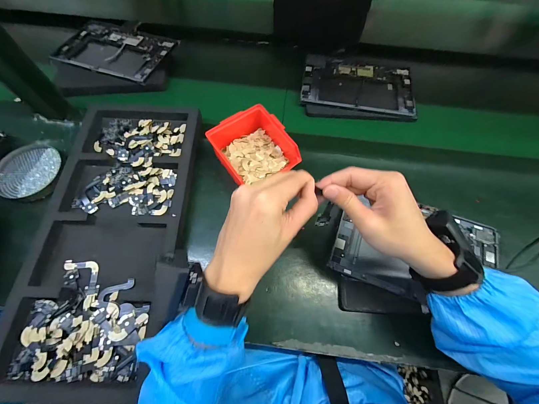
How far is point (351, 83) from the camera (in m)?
0.564
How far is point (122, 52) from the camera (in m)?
0.590
